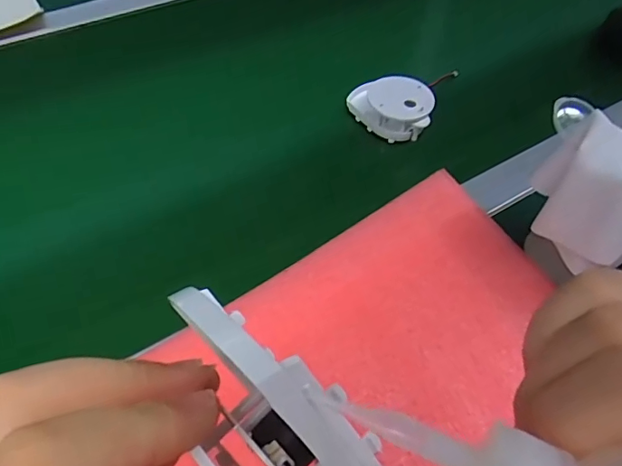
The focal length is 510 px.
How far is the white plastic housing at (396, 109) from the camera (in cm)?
49.7
